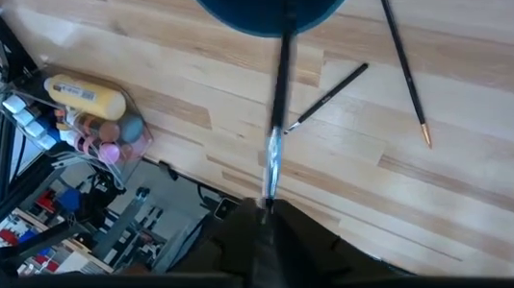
Measured from the camera, the yellow bottle is 49.4 centimetres away.
To grasp the yellow bottle, the gripper must open about 4.6 centimetres.
